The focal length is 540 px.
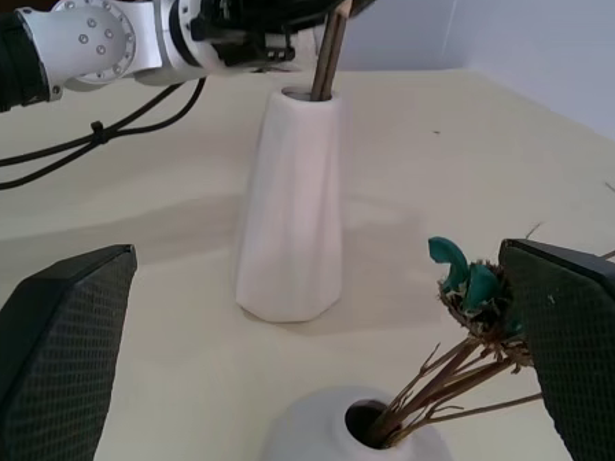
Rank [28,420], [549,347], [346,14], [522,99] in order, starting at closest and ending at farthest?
[28,420], [549,347], [346,14], [522,99]

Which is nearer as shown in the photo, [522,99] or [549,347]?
[549,347]

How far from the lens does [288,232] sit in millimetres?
332

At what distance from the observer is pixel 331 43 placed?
0.943 feet

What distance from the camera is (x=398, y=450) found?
182 mm

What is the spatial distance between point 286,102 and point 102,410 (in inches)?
9.05

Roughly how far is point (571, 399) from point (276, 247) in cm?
26.3

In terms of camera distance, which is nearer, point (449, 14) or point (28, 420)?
point (28, 420)

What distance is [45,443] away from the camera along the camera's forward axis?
0.06 m

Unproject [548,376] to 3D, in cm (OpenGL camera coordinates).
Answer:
(3.9, -2.3, -8.9)

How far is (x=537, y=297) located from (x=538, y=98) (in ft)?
2.81

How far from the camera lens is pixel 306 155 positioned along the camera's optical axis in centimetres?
30.8

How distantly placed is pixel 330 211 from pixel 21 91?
198 mm

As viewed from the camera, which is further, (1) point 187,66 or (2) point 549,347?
(1) point 187,66

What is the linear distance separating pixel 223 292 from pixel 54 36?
0.20 meters

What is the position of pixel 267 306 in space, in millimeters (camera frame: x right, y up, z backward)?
(-27, -50, -355)

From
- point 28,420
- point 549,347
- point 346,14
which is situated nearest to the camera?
point 28,420

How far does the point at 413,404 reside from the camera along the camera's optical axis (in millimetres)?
167

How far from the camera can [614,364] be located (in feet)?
0.24

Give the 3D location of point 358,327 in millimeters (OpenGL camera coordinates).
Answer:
(34, -65, -369)

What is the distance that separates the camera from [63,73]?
0.32 metres

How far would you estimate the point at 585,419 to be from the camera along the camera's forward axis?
79 millimetres

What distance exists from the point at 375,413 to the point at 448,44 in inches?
36.82
